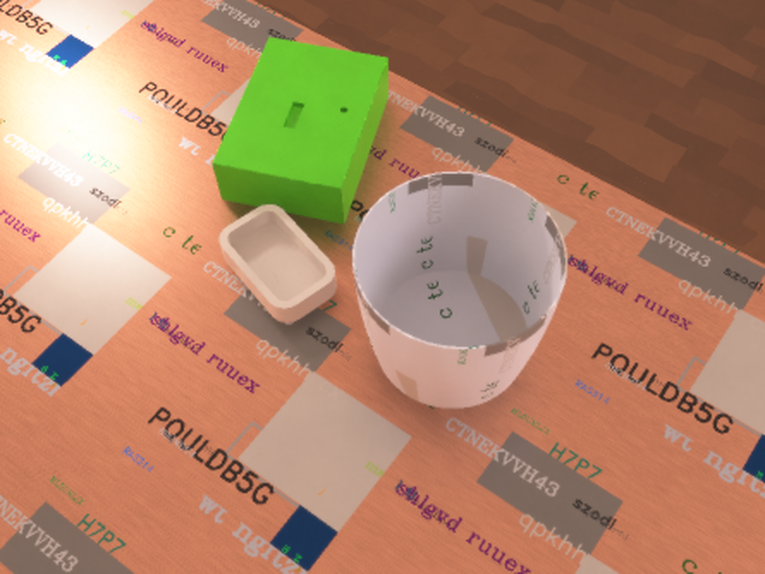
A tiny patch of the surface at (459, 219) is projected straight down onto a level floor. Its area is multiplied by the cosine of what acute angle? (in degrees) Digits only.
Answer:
84
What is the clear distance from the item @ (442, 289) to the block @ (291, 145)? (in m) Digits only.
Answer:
0.063
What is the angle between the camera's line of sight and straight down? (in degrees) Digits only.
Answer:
33
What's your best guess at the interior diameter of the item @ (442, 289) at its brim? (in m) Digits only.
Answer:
0.119
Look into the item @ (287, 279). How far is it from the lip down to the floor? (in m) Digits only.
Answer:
0.013
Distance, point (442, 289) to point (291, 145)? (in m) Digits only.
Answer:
0.148
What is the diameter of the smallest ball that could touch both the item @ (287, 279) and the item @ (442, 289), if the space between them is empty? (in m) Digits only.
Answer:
0.033
